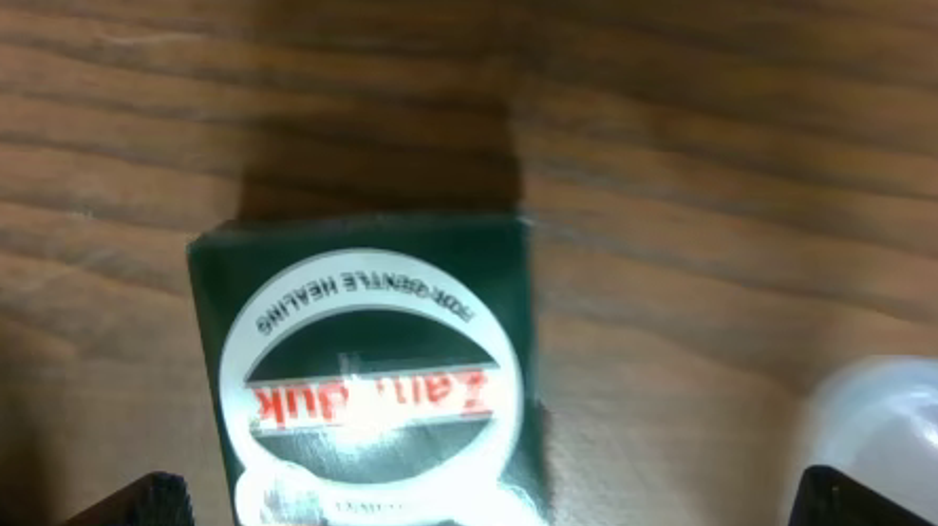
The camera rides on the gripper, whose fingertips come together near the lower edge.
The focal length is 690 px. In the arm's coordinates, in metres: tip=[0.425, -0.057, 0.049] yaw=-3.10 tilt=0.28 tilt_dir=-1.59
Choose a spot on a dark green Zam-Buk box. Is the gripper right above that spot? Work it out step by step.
Dark green Zam-Buk box: pixel (366, 313)
Where the gripper would land: (468, 413)
Error right in the image ≈ -0.018 m
Error up in the image ≈ 0.020 m
Image right, in the arm's axes = (cos(yaw), sin(yaw)) = (cos(-3.10), sin(-3.10)) = (-0.999, -0.042)
Image up, in the arm's axes = (-sin(yaw), cos(yaw)) = (0.042, -0.999)
Move = error right × image right + error up × image up = -0.018 × (-0.999, -0.042) + 0.020 × (0.042, -0.999) = (0.019, -0.019) m
New position = tip + move = (0.425, -0.057) + (0.019, -0.019) = (0.444, -0.076) m
Length of the move = √(0.019² + (-0.019)²) = 0.027 m
Lined up (within 0.02 m)? 0.027 ≥ 0.02, so no
